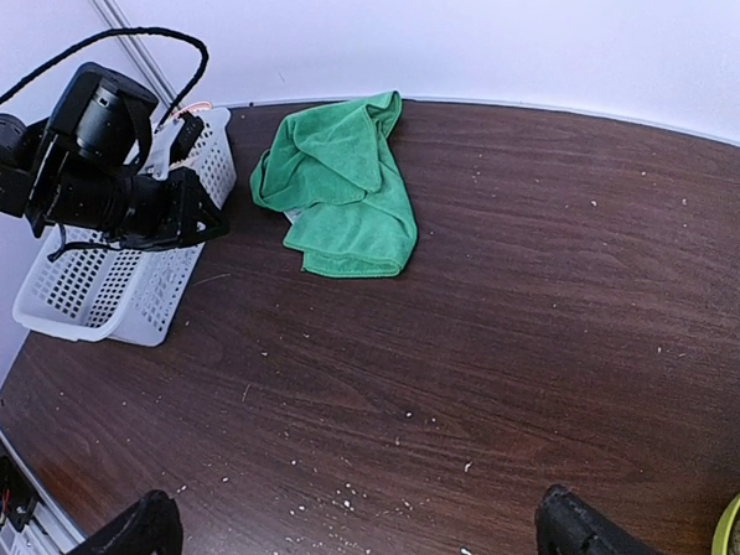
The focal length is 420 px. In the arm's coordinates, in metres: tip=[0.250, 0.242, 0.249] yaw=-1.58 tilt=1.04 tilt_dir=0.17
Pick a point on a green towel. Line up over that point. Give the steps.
Green towel: at (327, 167)
Spot straight below the gripper: (448, 534)
Offset right in the image ≈ -0.086 m
Offset up in the image ≈ 0.389 m
Image right, in the arm's axes = (cos(yaw), sin(yaw)) = (cos(-1.58), sin(-1.58)) = (-0.009, -1.000)
Image up, in the arm's axes = (-sin(yaw), cos(yaw)) = (1.000, -0.009)
Move = offset right * image right + offset up * image up = -0.086 * (-0.009, -1.000) + 0.389 * (1.000, -0.009) = (0.390, 0.082) m
Goal = tip + move = (0.250, 0.242) + (0.390, 0.082) = (0.640, 0.324) m
Length of the move = sqrt(0.390^2 + 0.082^2) = 0.399 m
Lined up to begin with (within 0.02 m)? 0.399 >= 0.02, so no
